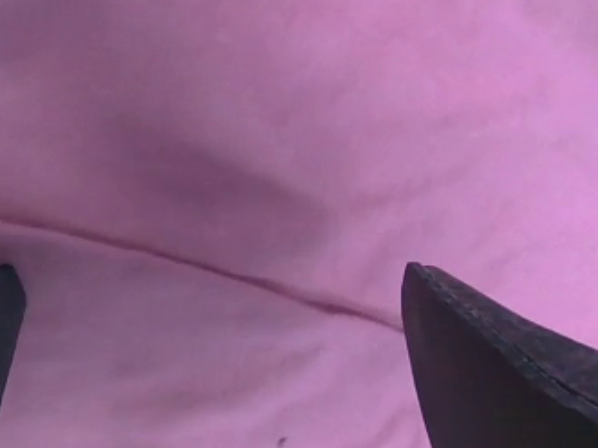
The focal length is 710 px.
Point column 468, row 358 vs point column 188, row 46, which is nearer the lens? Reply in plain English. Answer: Going with point column 468, row 358.
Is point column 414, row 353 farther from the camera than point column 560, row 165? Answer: no
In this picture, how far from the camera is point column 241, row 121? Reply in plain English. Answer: About 15.7 cm from the camera.
